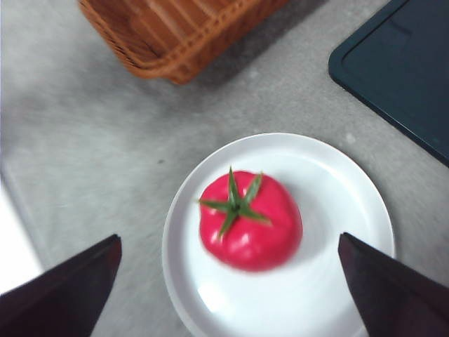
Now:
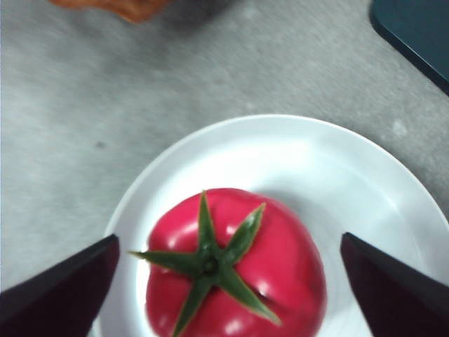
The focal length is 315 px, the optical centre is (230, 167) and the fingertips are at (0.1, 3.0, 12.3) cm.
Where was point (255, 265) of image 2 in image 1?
[260, 204]
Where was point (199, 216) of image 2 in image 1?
[229, 183]
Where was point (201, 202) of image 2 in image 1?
[229, 176]
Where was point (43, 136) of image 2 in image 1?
[123, 158]
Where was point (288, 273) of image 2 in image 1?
[276, 206]
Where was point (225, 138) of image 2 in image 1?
[241, 149]
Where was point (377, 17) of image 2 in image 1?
[333, 72]
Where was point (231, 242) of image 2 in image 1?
[246, 194]
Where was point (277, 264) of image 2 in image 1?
[272, 204]
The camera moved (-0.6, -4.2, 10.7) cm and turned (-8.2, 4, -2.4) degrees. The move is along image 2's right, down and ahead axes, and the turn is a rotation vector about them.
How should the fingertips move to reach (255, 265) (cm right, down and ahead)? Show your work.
Same point in image 1: (260, 204)
Lens distortion: small
With the camera's turn undone = (260, 204) rotated by (8.2, -4, 2.4) degrees = (237, 159)
Parallax in y = 159 - 265 = -106 px
Pixels from centre = 159 - 167 = -8 px
Depth = (focal length × move down - pixels from centre × move ahead) / parallax = (315 × (-4.2) - (-8) × 10.7) / (-106) = (-1323 - (-85.6)) / (-106) = -1237.4 / (-106) = 11.7 cm
Right of the camera = (x - centre x) × depth / focal length = (255 - 230) × 11.7 / 315 = 0.9 cm
Down from the camera = (y - centre y) × depth / focal length = (265 - 167) × 11.7 / 315 = 3.6 cm
From the fingertips = (right, down, depth) - fingertips = (0.9, 3.6, 11.7) - (0.1, 3.0, 12.3) = (0.8, 0.6, -0.6) cm
Would closing now pinch that exact spot? yes
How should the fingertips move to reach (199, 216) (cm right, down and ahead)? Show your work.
Same point in image 1: (229, 183)
Lens distortion: small
With the camera's turn undone = (229, 183) rotated by (8.2, -4, 2.4) degrees = (207, 137)
Parallax in y = 137 - 216 = -79 px
Pixels from centre = 137 - 167 = -30 px
Depth = (focal length × move down - pixels from centre × move ahead) / parallax = (315 × (-4.2) - (-30) × 10.7) / (-79) = (-1323 - (-321)) / (-79) = -1002 / (-79) = 12.7 cm
Right of the camera = (x - centre x) × depth / focal length = (199 - 230) × 12.7 / 315 = -1.2 cm
Down from the camera = (y - centre y) × depth / focal length = (216 - 167) × 12.7 / 315 = 2.0 cm
From the fingertips = (right, down, depth) - fingertips = (-1.2, 2.0, 12.7) - (0.1, 3.0, 12.3) = (-1.3, -1.0, 0.4) cm
Would closing now pinch that exact spot? maybe
